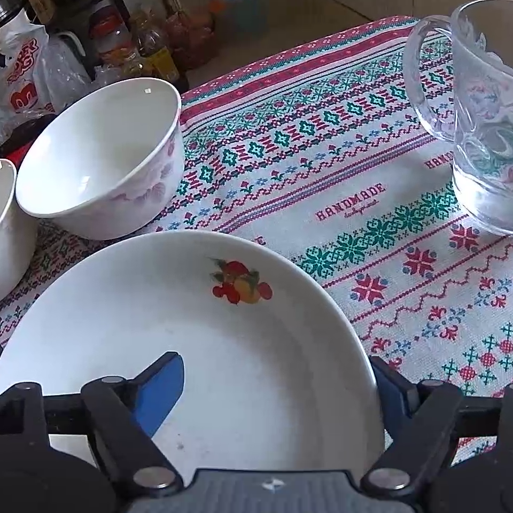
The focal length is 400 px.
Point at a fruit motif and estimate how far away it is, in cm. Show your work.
Pixel: (240, 283)
Edge pixels: (240, 300), (244, 264)
Size in the image = sqrt((244 - 240)^2 + (300 - 264)^2) = 36 px
Physical size ≈ 1.5 cm
Distance = focal length * physical size / size in the image = 400 * 1.5 / 36 = 16.7 cm
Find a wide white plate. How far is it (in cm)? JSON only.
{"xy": [279, 392], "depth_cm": 14.4}
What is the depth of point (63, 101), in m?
1.001
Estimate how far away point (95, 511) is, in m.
0.046
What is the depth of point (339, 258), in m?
0.193
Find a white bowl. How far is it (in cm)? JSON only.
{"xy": [106, 165], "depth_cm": 24.9}
